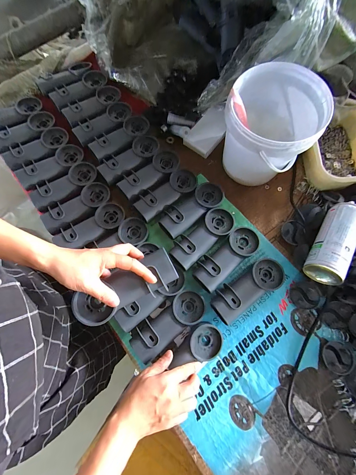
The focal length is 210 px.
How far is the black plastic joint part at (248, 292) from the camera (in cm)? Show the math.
Edges: (215, 312), (279, 264)
Physical size ≈ 16.5 cm
Size in pixels = √((279 − 215)² + (312 − 264)²) = 80 px
Distance = focal length × physical size ÷ size in pixels = 210 × 16.5 ÷ 80 = 43.3 cm
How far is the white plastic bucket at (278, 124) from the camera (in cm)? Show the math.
Edges: (266, 62), (266, 183)
Physical size ≈ 25.2 cm
Size in pixels = 183 − 62 = 121 px
Distance = focal length × physical size ÷ size in pixels = 210 × 25.2 ÷ 121 = 43.7 cm
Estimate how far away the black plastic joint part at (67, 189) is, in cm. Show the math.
Edges: (33, 204), (95, 167)
Physical size ≈ 17.1 cm
Size in pixels = √((95 − 33)² + (204 − 167)²) = 72 px
Distance = focal length × physical size ÷ size in pixels = 210 × 17.1 ÷ 72 = 49.9 cm
